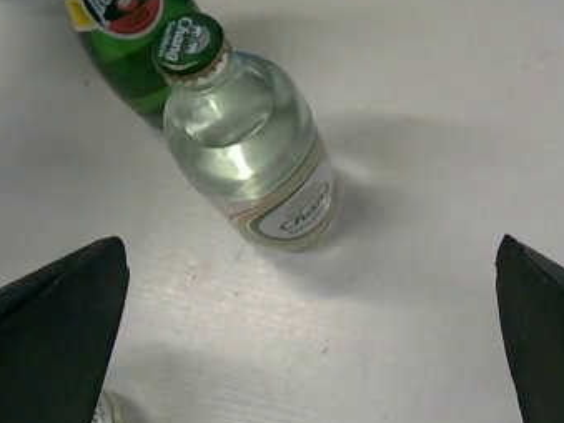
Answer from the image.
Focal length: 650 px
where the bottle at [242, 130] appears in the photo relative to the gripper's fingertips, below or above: Above.
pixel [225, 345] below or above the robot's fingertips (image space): Below.
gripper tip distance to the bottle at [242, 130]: 5 inches.
